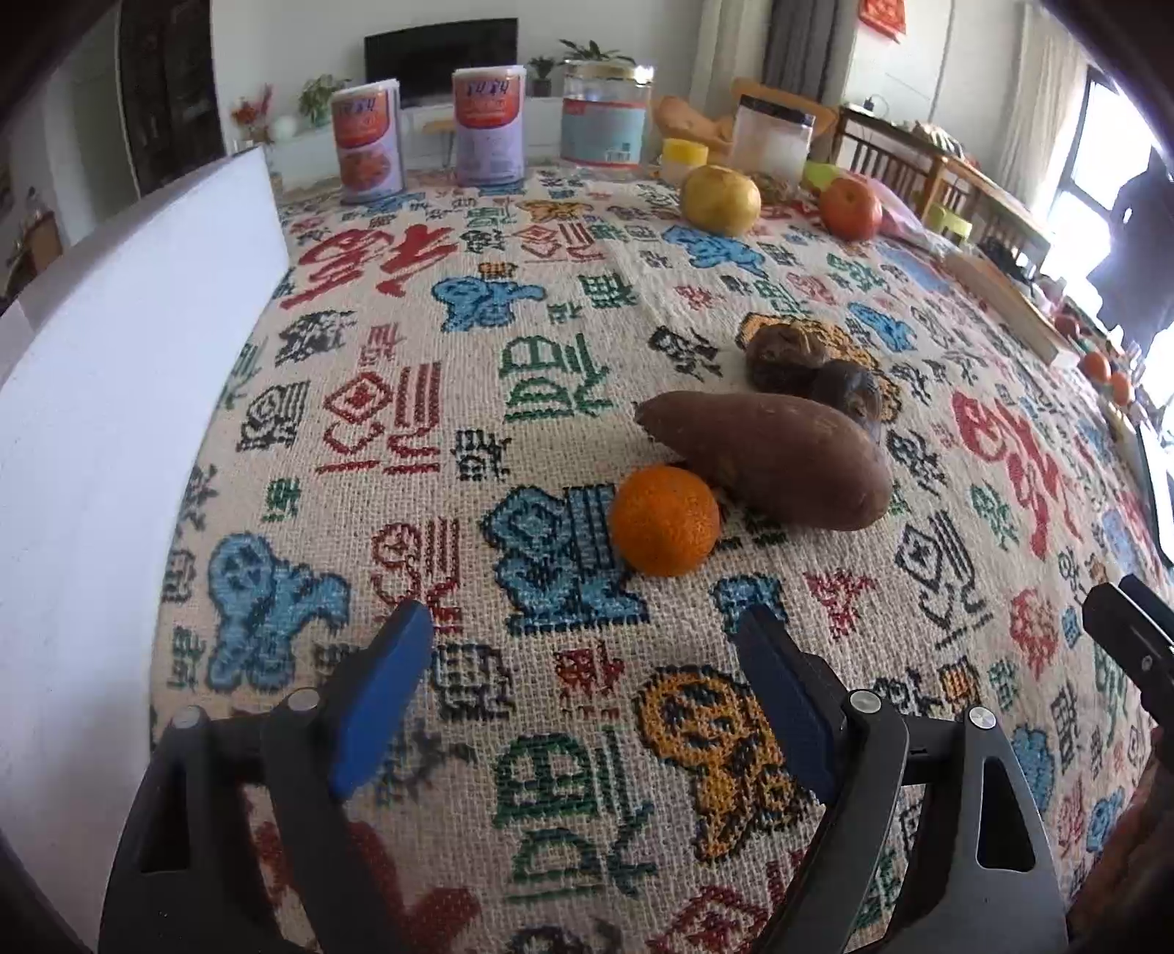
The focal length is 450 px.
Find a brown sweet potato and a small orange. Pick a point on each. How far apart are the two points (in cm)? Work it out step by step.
Brown sweet potato: at (771, 454), depth: about 12.8 cm
Small orange: at (665, 520), depth: about 11.9 cm
Difference across the image: about 4.0 cm
Depth difference = 12.8 - 11.9 = 0.9 cm
Total distance = sqrt(difference across the image^2 + depth difference^2) = sqrt(4.0^2 + 0.9^2) = 4.1 cm
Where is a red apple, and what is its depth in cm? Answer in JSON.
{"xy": [850, 207], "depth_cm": 31.2}
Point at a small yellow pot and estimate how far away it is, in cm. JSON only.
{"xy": [682, 153], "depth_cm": 35.0}
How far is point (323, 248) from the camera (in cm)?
26.4
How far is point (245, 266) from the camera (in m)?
0.186
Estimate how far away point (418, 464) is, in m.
0.151
